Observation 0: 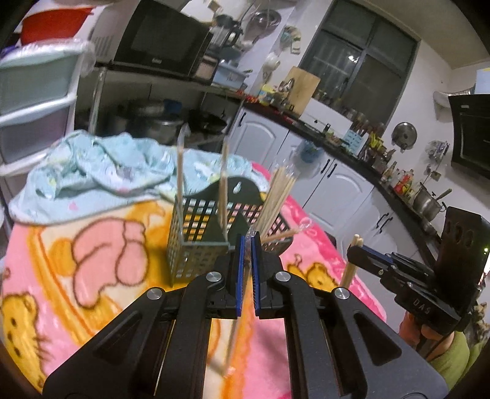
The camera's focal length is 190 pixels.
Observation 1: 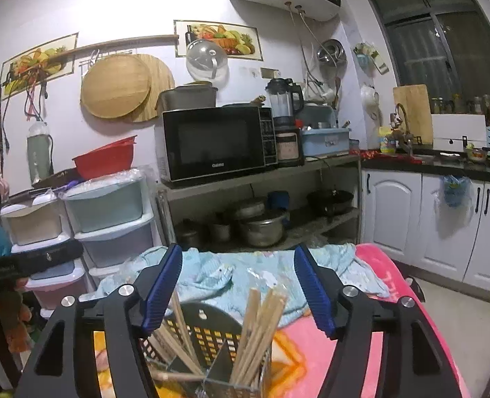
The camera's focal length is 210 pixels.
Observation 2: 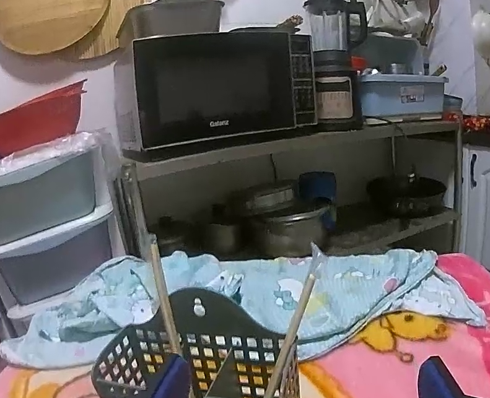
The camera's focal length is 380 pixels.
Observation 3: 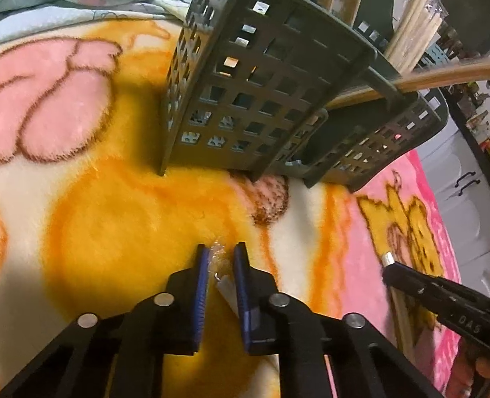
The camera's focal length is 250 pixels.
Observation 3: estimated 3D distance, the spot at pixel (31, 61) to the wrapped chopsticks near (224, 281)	209 mm.
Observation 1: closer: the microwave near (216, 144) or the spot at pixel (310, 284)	The spot at pixel (310, 284).
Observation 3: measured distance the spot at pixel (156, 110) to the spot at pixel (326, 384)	164 mm.
